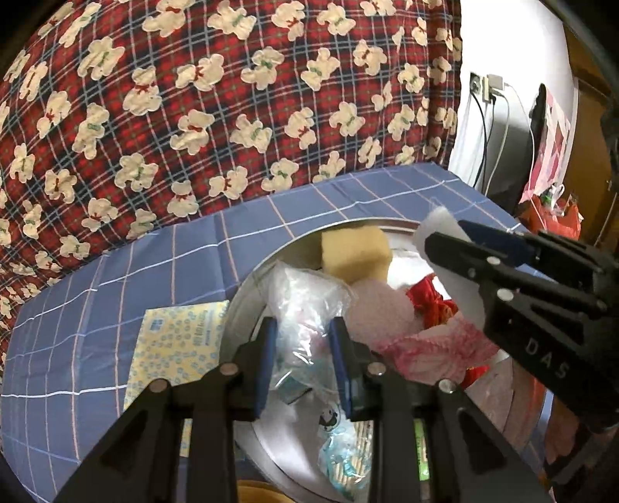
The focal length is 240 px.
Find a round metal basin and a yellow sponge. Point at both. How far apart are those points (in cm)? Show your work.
Round metal basin: at (247, 295), depth ≈ 19.3 cm
Yellow sponge: at (353, 252), depth ≈ 21.2 cm
Offset in the image plane ≈ 9.9 cm
Depth offset = 21.2 − 19.3 = 1.9 cm
Distance = √(offset in the image plane² + depth offset²) = √(9.9² + 1.9²) = 10.1 cm
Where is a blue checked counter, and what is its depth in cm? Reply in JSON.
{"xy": [186, 255], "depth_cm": 32.1}
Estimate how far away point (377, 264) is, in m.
0.215
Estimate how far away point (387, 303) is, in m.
0.195
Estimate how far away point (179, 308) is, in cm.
18.6
